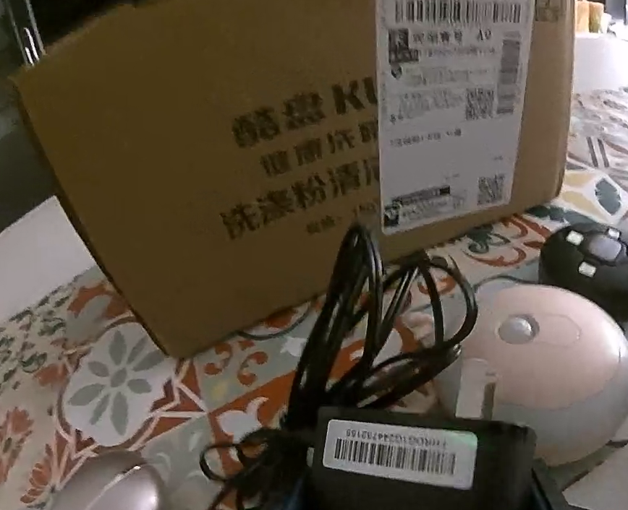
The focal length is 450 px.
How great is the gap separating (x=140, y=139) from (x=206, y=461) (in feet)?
0.405

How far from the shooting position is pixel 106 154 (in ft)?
0.479

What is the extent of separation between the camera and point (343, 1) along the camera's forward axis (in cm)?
14.2

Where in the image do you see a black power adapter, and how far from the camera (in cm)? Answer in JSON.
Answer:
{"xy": [419, 502], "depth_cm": 8.2}

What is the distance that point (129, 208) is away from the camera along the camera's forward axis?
0.159 meters

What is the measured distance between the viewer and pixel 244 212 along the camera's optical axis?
0.177 metres

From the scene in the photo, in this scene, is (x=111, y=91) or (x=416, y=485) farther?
(x=111, y=91)

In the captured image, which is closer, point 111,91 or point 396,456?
point 396,456

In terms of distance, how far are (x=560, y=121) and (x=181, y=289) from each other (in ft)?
0.654

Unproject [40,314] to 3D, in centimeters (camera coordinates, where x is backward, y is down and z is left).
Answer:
(-30.2, 3.1, 21.9)

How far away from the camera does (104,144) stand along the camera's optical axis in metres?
0.144

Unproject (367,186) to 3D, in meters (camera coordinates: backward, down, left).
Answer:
(-0.189, -0.029, -0.022)

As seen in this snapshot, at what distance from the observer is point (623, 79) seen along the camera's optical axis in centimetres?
42.5

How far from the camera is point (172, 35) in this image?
13.2 centimetres

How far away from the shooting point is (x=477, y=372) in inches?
4.31

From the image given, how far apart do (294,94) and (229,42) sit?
0.032 m

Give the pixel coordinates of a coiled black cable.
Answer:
[376, 314]

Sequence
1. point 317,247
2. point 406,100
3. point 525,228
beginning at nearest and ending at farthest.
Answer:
point 406,100
point 317,247
point 525,228

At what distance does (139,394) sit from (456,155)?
18.7 centimetres
